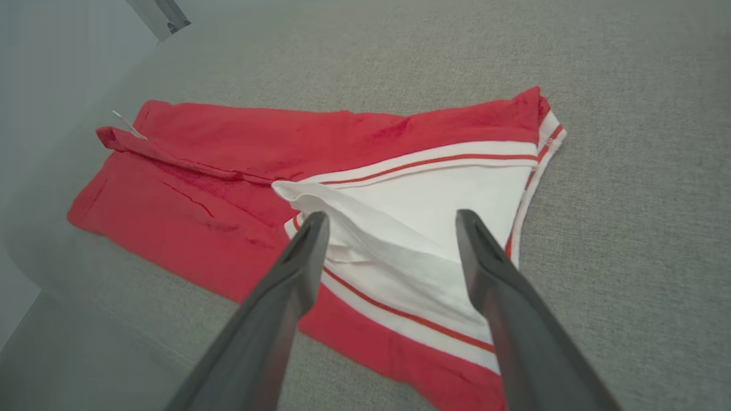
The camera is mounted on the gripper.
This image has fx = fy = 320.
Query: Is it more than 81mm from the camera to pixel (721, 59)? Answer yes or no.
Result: Yes
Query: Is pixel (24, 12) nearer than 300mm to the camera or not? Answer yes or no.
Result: No
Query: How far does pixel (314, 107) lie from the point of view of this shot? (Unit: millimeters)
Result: 301mm
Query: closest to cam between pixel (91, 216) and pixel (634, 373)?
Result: Pixel (634, 373)
